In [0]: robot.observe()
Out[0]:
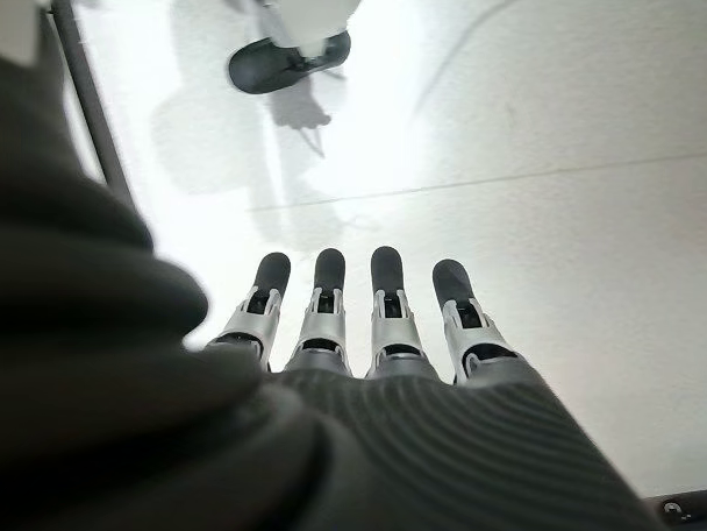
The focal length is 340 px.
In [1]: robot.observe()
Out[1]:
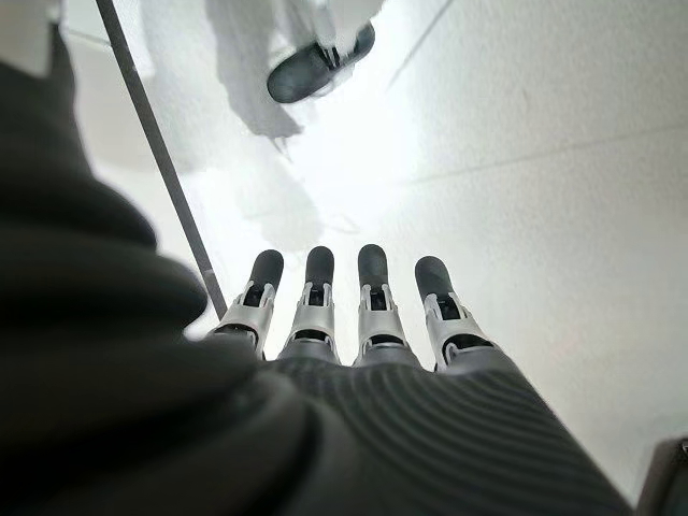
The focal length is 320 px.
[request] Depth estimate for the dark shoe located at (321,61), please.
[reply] Approximately 46.3 centimeters
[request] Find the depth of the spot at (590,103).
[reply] Approximately 48.5 centimeters
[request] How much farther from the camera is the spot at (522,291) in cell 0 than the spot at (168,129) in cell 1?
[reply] 8.2 centimeters
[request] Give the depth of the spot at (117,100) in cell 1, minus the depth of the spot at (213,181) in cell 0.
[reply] -11.7 centimeters
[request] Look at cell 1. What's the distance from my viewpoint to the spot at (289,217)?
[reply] Approximately 60.4 centimeters
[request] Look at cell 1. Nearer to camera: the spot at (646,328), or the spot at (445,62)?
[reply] The spot at (445,62)
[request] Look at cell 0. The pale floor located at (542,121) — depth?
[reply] Approximately 50.7 centimeters
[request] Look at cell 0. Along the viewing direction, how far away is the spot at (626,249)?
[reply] Approximately 58.6 centimeters
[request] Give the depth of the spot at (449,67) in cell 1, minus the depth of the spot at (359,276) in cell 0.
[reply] -13.5 centimeters
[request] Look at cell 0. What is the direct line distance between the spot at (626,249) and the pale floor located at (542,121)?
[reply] Approximately 25.8 centimeters
